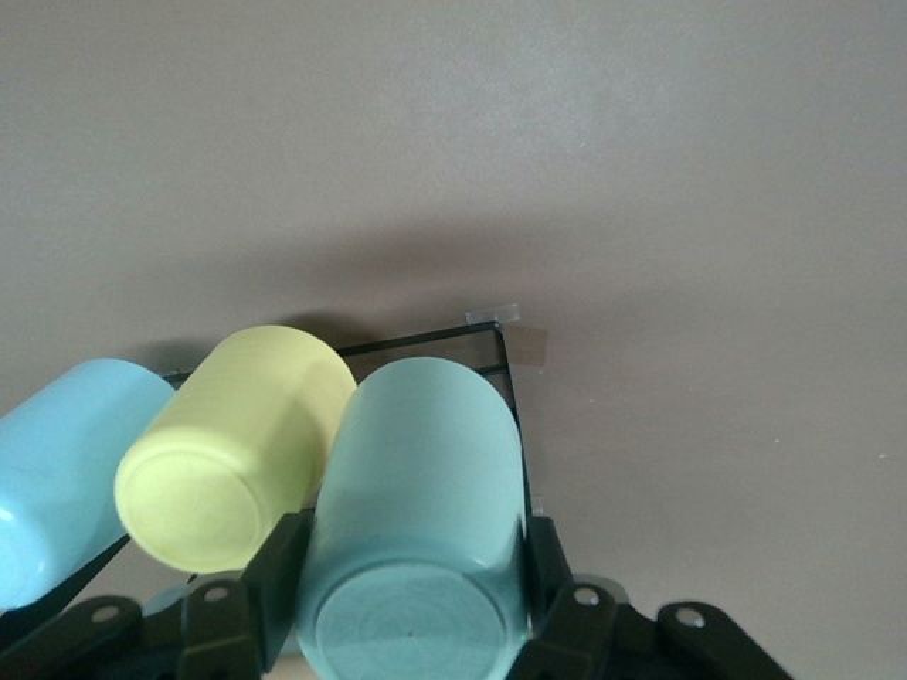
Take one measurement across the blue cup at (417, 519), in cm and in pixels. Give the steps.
Actual size: about 5.8 cm
Edges: (316, 519), (523, 519)
Size in the image = 523 - 316 = 207 px
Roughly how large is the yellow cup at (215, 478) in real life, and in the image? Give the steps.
Actual size: about 10.0 cm
Edges: (152, 554), (326, 345)
Size in the image = sqrt((326 - 152)^2 + (554 - 345)^2) = 272 px
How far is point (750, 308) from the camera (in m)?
0.32
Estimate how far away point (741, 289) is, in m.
0.31
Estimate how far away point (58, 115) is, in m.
0.29
